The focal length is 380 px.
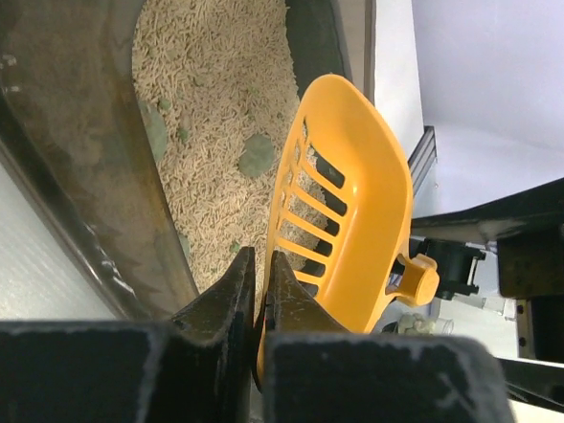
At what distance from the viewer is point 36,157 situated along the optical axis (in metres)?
0.15

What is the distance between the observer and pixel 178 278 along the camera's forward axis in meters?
0.18

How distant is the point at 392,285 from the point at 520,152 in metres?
0.64

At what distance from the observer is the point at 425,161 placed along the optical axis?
0.74 metres

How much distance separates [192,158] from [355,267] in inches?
5.29

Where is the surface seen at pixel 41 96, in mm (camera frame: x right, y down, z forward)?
(-86, -41, 133)

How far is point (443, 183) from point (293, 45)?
0.63 m

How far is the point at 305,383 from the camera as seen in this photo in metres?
0.04

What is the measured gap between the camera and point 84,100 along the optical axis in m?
0.13

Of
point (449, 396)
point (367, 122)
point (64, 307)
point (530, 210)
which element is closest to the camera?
point (449, 396)

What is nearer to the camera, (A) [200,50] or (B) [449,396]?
(B) [449,396]

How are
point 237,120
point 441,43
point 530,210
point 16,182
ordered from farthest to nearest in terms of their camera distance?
point 441,43
point 237,120
point 530,210
point 16,182

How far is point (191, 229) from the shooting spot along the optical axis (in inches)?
10.90

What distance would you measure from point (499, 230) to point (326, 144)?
11.9cm

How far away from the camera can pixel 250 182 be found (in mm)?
316

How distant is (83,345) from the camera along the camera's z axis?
1.51 inches

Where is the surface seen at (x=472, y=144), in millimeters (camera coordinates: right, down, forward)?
(373, -130, 731)

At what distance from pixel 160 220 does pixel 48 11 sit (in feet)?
0.27

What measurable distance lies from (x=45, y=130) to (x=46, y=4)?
4.4 centimetres

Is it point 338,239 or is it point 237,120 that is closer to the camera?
point 338,239

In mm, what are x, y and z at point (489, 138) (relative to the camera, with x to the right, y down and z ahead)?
(391, -138, 701)

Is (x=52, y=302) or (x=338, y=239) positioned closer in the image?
(x=338, y=239)

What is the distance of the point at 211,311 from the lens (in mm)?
86
